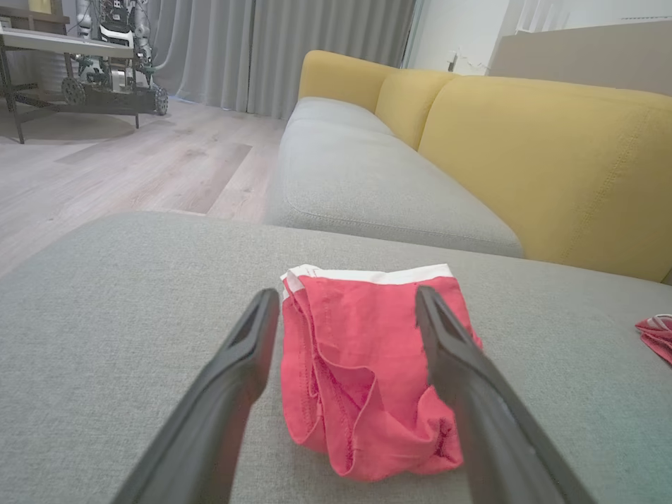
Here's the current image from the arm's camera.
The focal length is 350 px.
Q1. How much is the distance from the garment @ (361, 368) to the spot at pixel (645, 282)?
1: 69 cm
2: 37 cm
3: 19 cm
4: 131 cm
A1. 1

Q2. Give an estimate of the distance between the spot at pixel (246, 369) and the table @ (37, 43).
1: 340 cm
2: 221 cm
3: 143 cm
4: 93 cm
A2. 2

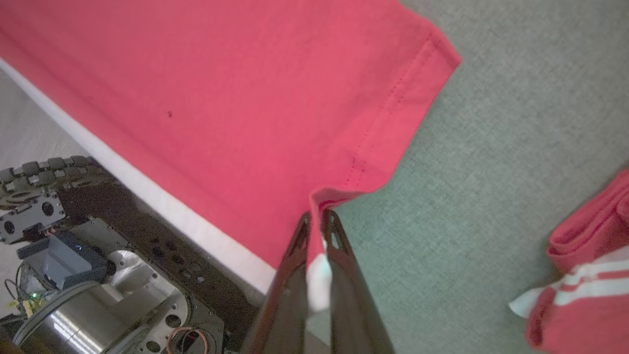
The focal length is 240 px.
Q3. How much is the distance from the spot at pixel (296, 40) to the shorts @ (196, 98)?
1: 26 cm
2: 7 cm
3: 14 cm
4: 48 cm
A3. 2

Q4. Give an estimate of the distance between the spot at pixel (428, 205) and the spot at pixel (443, 203). A rough figure will do.
A4. 1 cm

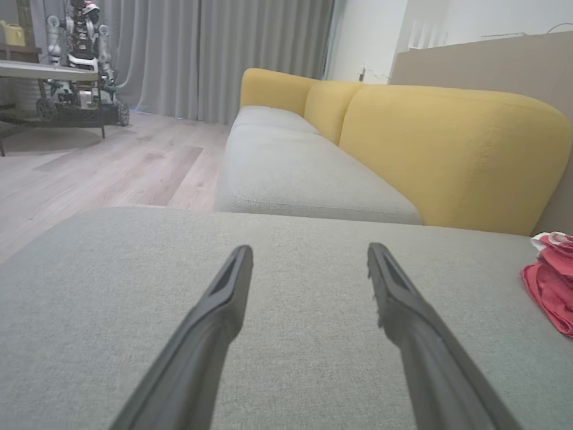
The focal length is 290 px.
Q5. How much is the distance from the yellow backrest @ (451, 155) to the spot at pixel (233, 363)?
1: 37 cm
2: 78 cm
3: 18 cm
4: 164 cm
A5. 2

Q6. Give an estimate of the distance between the spot at pixel (166, 49) and the spot at pixel (157, 159).
1: 366 cm
2: 208 cm
A6. 2

